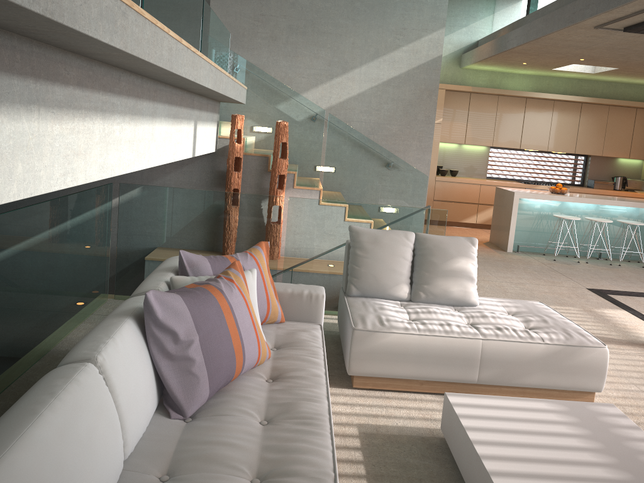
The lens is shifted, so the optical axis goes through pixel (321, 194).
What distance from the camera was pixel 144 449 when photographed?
1.93 meters

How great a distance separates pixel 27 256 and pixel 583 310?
4.93m

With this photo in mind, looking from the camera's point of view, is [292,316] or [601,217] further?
[601,217]

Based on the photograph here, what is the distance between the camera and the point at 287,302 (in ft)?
10.9

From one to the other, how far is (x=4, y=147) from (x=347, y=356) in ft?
7.34

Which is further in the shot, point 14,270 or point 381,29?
point 381,29

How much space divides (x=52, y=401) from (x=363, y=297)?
2.68m

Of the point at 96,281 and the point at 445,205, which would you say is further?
the point at 445,205

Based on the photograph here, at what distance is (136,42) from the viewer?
224cm

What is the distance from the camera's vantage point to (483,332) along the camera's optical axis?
3.40 m

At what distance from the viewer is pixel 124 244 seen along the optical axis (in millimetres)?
4584

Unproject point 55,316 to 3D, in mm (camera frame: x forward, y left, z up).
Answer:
(3597, 1724, -788)

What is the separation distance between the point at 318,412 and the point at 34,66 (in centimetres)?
172

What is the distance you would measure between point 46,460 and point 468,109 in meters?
9.78

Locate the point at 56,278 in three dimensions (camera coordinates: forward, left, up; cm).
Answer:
(356, 170, -53)

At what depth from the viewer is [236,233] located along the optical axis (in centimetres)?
460

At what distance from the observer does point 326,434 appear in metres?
2.11

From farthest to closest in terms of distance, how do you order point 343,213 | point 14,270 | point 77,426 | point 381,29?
1. point 381,29
2. point 343,213
3. point 14,270
4. point 77,426

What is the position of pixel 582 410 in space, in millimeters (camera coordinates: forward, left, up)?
(2823, -1324, -1095)

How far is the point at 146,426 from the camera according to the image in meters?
2.03

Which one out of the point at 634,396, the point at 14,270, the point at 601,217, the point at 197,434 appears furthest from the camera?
the point at 601,217

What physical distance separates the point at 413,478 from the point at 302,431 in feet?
2.54

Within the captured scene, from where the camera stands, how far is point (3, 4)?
4.37 feet
